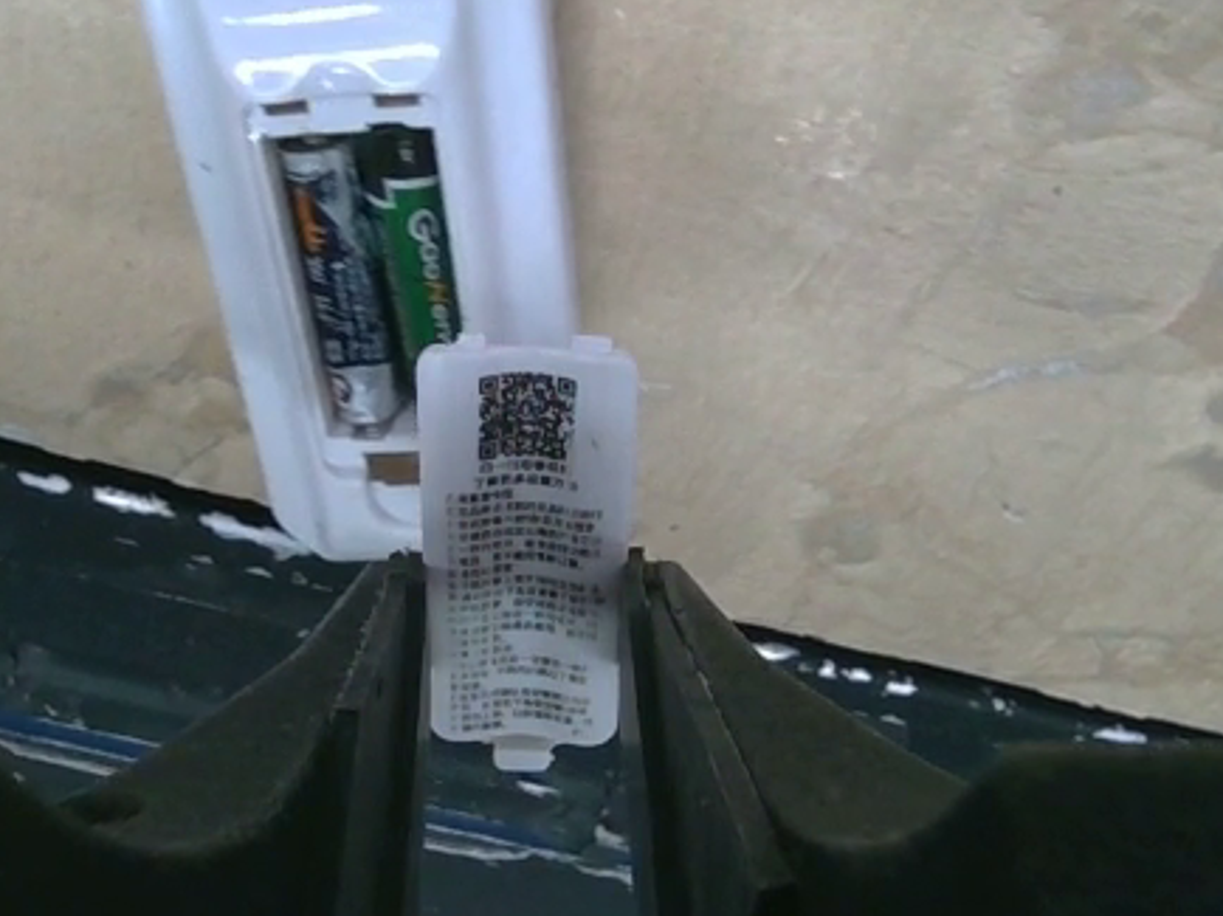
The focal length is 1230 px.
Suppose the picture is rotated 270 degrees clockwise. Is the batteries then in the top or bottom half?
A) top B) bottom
B

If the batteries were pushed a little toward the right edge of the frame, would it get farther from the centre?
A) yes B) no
B

